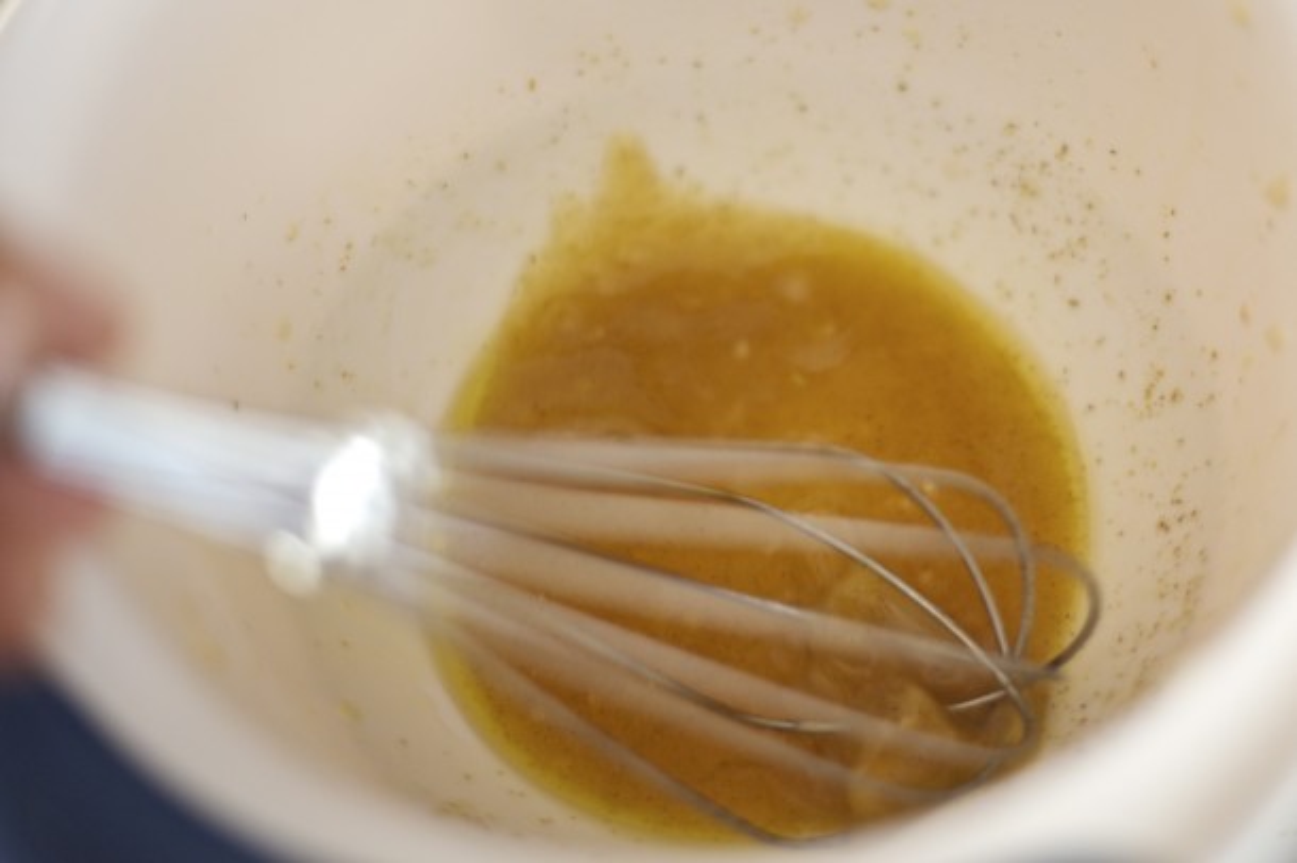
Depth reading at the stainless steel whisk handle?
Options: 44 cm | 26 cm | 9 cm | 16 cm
26 cm

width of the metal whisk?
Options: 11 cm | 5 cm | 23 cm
5 cm

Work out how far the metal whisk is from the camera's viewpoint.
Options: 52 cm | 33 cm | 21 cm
33 cm

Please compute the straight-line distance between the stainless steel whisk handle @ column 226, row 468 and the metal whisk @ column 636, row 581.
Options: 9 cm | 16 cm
9 cm

